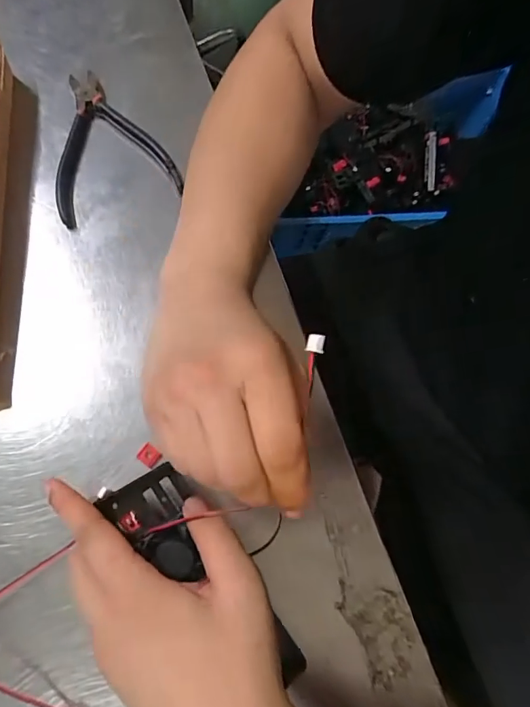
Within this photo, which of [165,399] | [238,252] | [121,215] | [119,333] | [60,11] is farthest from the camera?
[60,11]

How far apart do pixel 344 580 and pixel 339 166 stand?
88.3 centimetres

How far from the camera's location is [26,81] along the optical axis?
1.256 ft

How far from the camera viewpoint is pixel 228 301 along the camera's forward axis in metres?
0.25

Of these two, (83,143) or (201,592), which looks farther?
(83,143)

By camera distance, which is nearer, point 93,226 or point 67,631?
point 67,631

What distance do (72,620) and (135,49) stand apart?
48.0cm

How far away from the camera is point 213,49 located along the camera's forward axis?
4.126ft

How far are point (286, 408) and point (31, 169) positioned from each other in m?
0.31

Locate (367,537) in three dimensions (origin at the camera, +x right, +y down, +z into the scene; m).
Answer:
(0.063, 0.124, 0.314)

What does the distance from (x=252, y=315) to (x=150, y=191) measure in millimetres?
200

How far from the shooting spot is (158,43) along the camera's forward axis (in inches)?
16.37

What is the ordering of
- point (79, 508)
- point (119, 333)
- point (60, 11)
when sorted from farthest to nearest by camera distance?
1. point (60, 11)
2. point (119, 333)
3. point (79, 508)

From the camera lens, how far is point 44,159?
0.36 m

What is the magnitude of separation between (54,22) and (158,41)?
0.342 feet

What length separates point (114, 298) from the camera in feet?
1.10

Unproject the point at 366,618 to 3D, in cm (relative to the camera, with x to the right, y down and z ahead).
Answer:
(6.1, 17.1, 30.0)

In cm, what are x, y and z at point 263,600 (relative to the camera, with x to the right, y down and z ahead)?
(-0.4, 12.5, 22.5)

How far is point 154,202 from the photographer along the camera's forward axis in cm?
37.2

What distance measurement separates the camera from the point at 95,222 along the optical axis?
35.0 centimetres

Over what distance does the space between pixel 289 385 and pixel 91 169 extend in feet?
0.91

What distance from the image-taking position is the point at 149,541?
25.2 cm
